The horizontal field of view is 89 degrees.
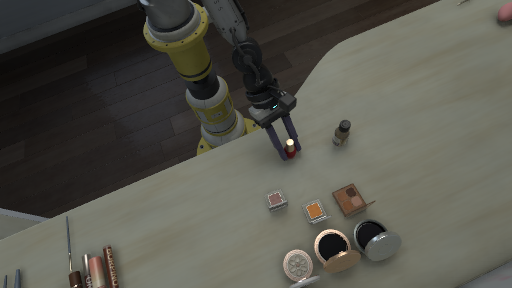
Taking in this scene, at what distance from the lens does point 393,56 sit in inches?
28.25

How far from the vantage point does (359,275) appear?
0.51 meters

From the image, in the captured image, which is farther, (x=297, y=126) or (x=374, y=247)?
(x=297, y=126)

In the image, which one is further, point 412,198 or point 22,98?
point 22,98

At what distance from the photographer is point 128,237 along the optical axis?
587 mm

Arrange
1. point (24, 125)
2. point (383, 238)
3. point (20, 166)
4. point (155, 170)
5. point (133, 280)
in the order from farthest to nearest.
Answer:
point (24, 125), point (20, 166), point (155, 170), point (133, 280), point (383, 238)

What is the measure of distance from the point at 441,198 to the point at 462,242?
0.09 meters

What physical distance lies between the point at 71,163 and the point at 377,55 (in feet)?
5.65

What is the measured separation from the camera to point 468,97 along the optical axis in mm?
639

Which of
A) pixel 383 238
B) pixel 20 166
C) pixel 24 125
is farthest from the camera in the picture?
pixel 24 125

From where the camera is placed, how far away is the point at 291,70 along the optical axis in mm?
1696

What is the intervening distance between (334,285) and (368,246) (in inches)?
4.26

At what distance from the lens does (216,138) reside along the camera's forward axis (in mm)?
1154

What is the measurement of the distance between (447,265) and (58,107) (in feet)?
7.20

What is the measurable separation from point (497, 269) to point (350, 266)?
0.26 meters

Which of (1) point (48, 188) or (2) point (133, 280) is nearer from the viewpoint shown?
(2) point (133, 280)

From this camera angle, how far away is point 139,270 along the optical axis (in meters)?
0.56

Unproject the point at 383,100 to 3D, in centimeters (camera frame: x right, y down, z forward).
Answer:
(32.2, -11.0, 66.3)

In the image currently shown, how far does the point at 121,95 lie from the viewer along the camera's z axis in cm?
177.0

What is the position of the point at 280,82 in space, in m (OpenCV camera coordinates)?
(0.155, -0.390, 1.665)

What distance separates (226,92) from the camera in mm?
958

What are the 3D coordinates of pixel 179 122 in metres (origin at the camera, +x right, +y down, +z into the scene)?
(-0.473, -0.133, 1.622)

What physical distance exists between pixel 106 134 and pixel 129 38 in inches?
32.67
